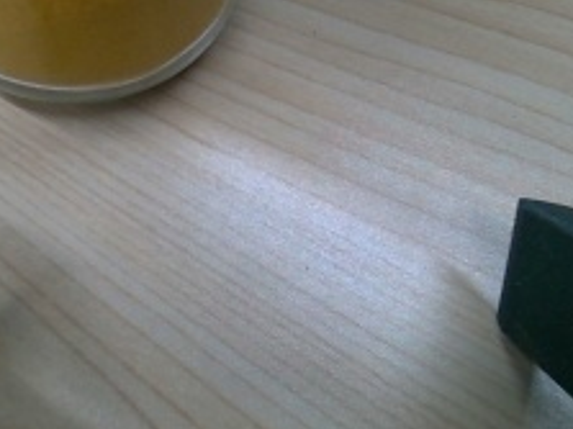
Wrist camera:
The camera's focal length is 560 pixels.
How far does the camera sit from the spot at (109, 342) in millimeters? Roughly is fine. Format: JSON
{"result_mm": 86}
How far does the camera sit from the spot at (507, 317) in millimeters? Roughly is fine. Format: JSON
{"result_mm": 95}
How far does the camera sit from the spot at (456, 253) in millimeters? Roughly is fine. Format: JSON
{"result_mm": 102}
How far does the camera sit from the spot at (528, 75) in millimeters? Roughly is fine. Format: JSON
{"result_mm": 121}
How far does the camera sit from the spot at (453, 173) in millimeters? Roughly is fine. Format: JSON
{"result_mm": 108}
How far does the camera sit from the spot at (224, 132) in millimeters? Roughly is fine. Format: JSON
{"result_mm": 104}
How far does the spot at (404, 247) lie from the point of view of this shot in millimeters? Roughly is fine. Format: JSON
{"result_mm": 101}
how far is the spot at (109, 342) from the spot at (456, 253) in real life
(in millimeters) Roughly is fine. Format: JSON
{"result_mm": 60}
